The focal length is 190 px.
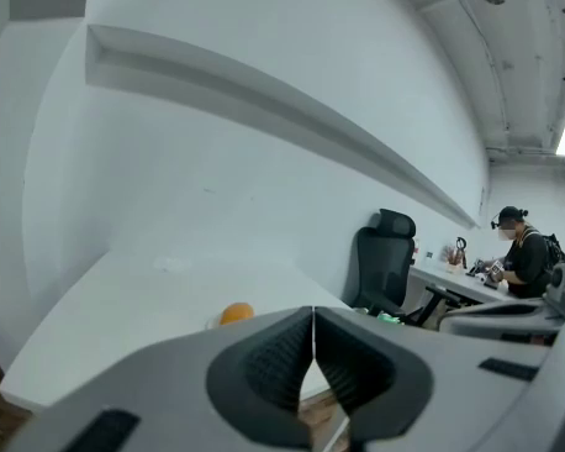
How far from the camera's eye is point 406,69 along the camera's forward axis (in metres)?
0.790

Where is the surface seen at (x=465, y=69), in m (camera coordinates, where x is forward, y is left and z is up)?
(1.052, -1.986, 1.791)

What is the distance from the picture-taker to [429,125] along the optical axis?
0.989m

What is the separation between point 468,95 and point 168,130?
3.242 meters

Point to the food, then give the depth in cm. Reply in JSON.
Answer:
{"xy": [236, 313], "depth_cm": 36.6}

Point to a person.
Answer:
(522, 252)

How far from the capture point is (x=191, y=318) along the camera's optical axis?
403mm

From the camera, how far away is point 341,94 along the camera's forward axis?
2.120 feet

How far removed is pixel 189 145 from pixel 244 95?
29.0 cm

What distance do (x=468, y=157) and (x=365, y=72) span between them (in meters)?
2.067

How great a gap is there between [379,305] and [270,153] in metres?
0.816

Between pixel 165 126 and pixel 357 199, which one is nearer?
pixel 165 126

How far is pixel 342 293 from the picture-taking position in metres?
1.087

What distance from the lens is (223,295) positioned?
0.525 m

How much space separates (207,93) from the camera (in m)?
0.596

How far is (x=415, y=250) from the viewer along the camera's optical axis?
4.543ft

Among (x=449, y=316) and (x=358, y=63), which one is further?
(x=358, y=63)

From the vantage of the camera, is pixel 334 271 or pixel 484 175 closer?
pixel 334 271

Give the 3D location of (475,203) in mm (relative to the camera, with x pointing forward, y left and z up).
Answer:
(1927, -2941, 322)
